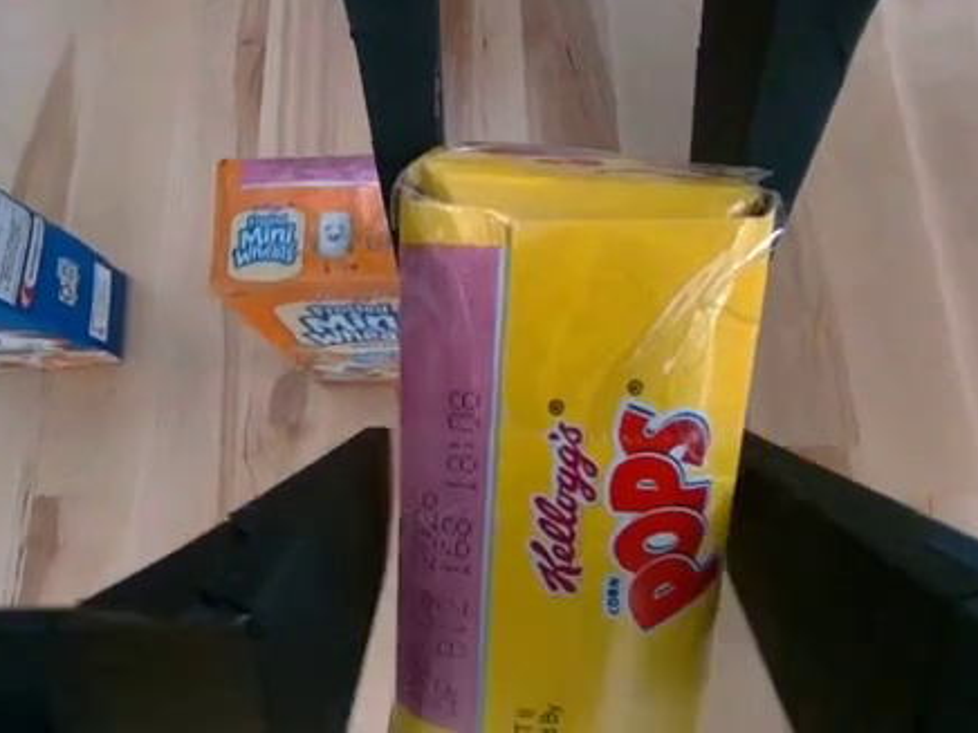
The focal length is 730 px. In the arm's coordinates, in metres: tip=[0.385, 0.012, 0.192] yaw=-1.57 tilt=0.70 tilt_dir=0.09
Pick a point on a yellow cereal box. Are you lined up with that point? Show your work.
Yellow cereal box: pixel (582, 254)
Where the gripper would land if it went straight down: (560, 453)
Offset right in the image ≈ 0.003 m
Offset up in the image ≈ 0.016 m
Image right, in the arm's axes = (cos(yaw), sin(yaw)) = (cos(-1.57), sin(-1.57)) = (0.001, -1.000)
Image up, in the arm's axes = (-sin(yaw), cos(yaw)) = (1.000, 0.001)
Move = offset right × image right + offset up × image up = 0.003 × (0.001, -1.000) + 0.016 × (1.000, 0.001) = (0.016, -0.003) m
Target = tip + move = (0.385, 0.012) + (0.016, -0.003) = (0.401, 0.009) m
Length of the move = √(0.016² + (-0.003)²) = 0.016 m
Lined up (within 0.02 m)? 0.016 < 0.02, so yes
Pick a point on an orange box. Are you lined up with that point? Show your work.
Orange box: pixel (303, 261)
Where the gripper would land if it went straight down: (560, 453)
Offset right in the image ≈ -0.068 m
Offset up in the image ≈ 0.066 m
Image right, in the arm's axes = (cos(yaw), sin(yaw)) = (cos(-1.57), sin(-1.57)) = (0.001, -1.000)
Image up, in the arm's axes = (-sin(yaw), cos(yaw)) = (1.000, 0.001)
Move = offset right × image right + offset up × image up = -0.068 × (0.001, -1.000) + 0.066 × (1.000, 0.001) = (0.066, 0.068) m
Target = tip + move = (0.385, 0.012) + (0.066, 0.068) = (0.451, 0.080) m
Length of the move = √(0.066² + 0.068²) = 0.095 m
Lined up (within 0.02 m)? 0.095 ≥ 0.02, so no
